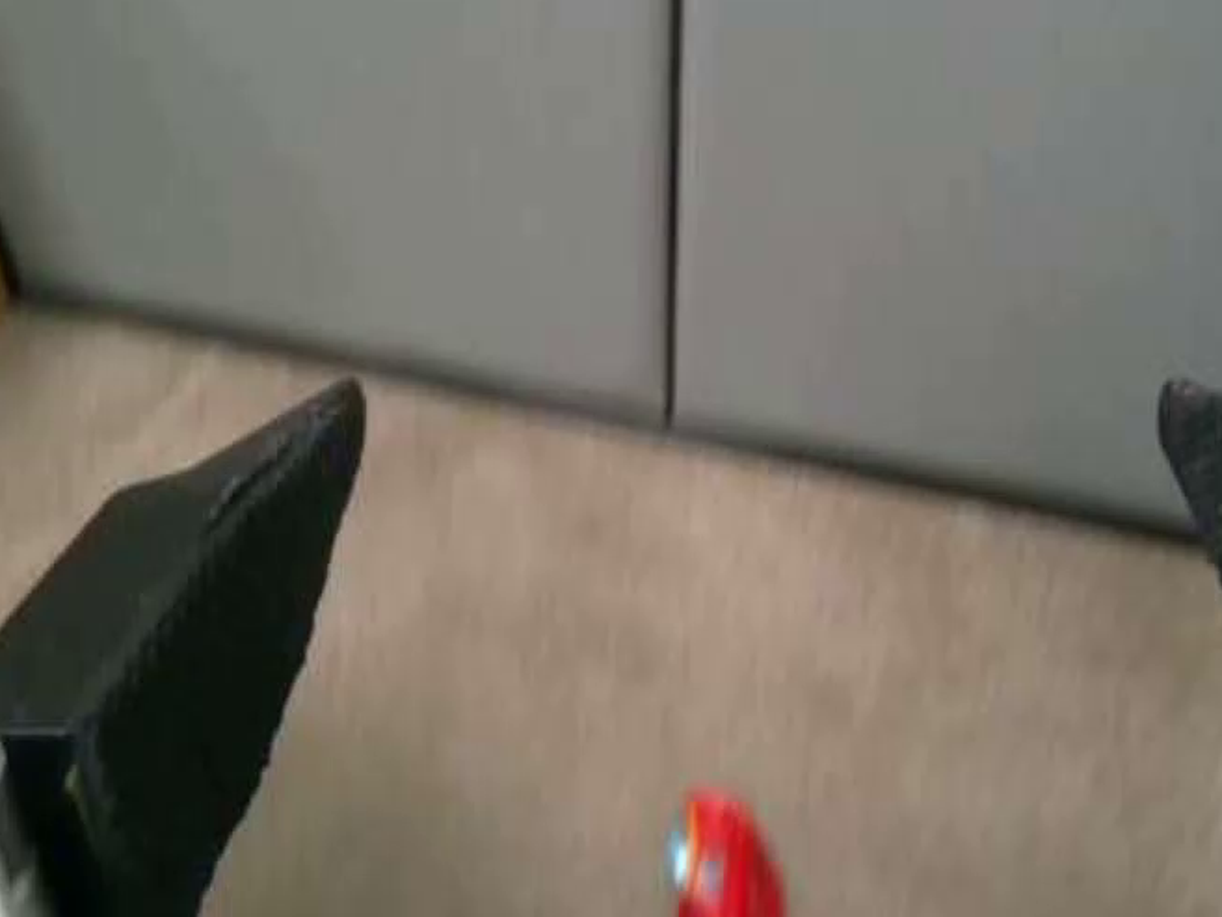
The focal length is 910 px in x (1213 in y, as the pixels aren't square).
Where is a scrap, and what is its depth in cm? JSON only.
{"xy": [726, 886], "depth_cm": 42.5}
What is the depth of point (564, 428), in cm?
64.9
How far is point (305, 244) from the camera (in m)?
0.662
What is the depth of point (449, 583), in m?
0.551
